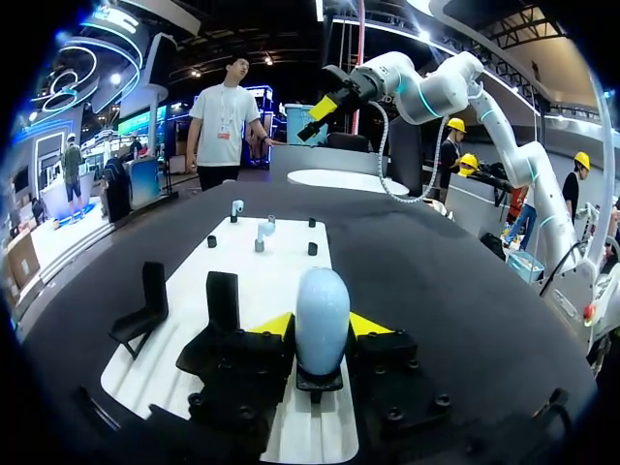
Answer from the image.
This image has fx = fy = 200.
Where along the depth axis is the light-blue earbud case, counting from the camera (inches)? Just the number.
3

distance from the light-blue earbud case seen at (321, 313) to the white board seen at (280, 265) (inches)? Just the number.
5

